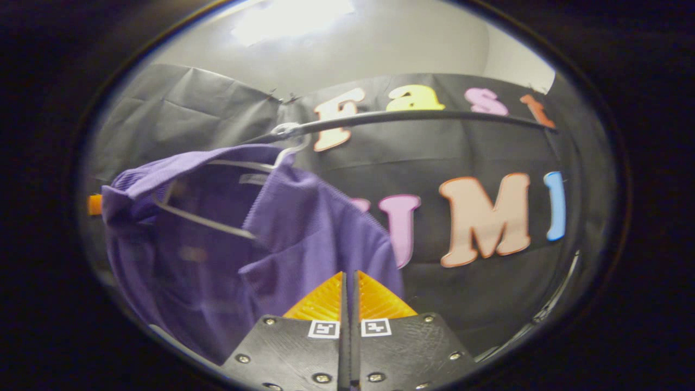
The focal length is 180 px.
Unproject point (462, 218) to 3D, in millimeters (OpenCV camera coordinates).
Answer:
(328, 61, 425)

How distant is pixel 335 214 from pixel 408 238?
356mm

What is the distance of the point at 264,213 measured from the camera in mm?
158

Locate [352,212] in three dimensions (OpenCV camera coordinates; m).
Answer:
(0.005, 0.018, 0.215)

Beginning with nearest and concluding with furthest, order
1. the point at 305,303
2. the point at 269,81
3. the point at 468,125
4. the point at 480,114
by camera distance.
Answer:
the point at 305,303 < the point at 480,114 < the point at 468,125 < the point at 269,81

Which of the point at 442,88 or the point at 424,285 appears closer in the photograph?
the point at 424,285

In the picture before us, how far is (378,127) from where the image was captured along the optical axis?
602 mm

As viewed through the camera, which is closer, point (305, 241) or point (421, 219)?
point (305, 241)

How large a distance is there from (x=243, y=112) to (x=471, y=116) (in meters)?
0.877

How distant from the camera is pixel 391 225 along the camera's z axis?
1.706 ft

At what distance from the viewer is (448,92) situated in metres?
0.548

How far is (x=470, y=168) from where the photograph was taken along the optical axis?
0.445m

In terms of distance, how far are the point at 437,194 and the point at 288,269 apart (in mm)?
461

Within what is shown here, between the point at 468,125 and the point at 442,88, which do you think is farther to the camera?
the point at 442,88

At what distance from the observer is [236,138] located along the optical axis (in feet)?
1.877

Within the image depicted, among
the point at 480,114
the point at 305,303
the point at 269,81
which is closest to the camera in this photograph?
the point at 305,303

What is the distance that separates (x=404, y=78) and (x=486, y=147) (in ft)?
1.886

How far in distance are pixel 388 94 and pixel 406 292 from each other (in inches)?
34.96

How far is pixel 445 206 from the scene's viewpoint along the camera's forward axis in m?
0.457

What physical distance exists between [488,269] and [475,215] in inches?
8.15

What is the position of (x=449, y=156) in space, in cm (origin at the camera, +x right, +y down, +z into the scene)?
(32.3, -16.0, 47.8)

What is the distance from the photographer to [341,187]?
60.6 centimetres

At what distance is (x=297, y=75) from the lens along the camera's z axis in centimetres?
76.9
